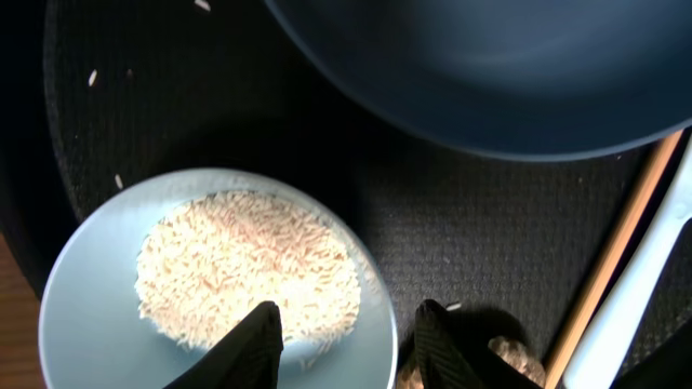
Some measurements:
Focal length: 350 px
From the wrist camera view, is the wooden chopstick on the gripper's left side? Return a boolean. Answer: False
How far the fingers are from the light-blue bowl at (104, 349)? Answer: ~10 cm
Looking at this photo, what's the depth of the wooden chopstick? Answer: ~16 cm
